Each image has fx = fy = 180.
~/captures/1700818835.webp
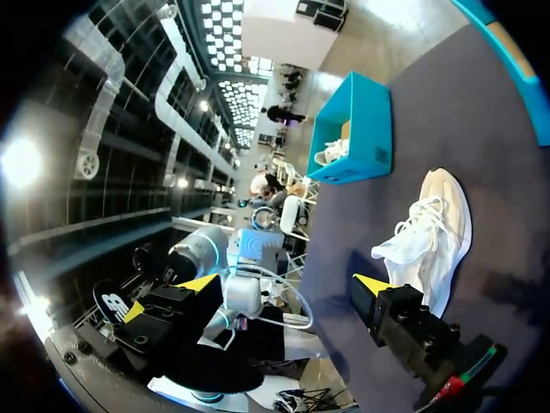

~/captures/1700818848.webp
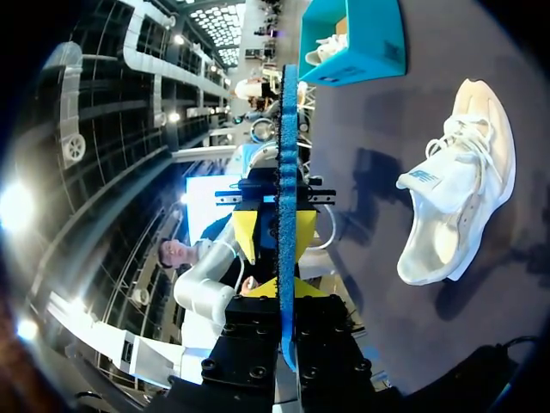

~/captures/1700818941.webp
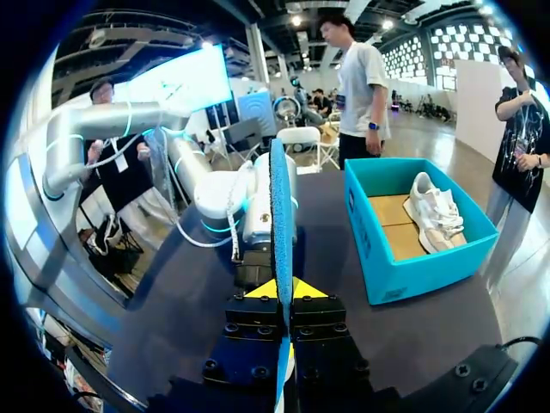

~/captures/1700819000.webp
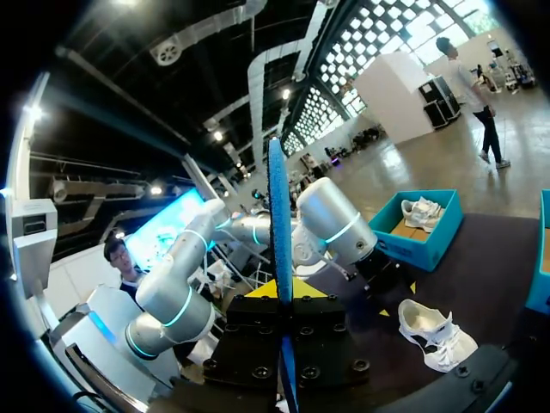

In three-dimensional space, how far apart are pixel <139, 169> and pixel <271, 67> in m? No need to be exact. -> Around 5.6 meters
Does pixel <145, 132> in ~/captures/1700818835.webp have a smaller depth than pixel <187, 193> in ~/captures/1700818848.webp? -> No
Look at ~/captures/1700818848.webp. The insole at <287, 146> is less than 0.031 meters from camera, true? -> No
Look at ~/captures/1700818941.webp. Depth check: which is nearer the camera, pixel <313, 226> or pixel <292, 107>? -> Pixel <313, 226>
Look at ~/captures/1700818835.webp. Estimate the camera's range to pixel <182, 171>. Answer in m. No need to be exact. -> Around 6.5 meters
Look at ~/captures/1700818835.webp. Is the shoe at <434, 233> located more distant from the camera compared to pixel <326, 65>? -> No
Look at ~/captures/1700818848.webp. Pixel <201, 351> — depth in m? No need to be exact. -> Around 0.5 meters
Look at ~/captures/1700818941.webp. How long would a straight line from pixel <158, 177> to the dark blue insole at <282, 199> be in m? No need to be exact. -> Around 2.6 meters
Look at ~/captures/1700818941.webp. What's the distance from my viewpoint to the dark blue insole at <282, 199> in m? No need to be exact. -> Around 0.1 meters
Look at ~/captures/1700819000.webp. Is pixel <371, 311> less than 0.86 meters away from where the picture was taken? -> Yes
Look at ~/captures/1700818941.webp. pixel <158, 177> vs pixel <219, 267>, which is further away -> Pixel <158, 177>
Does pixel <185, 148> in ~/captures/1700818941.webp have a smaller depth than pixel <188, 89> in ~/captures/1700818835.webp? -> Yes
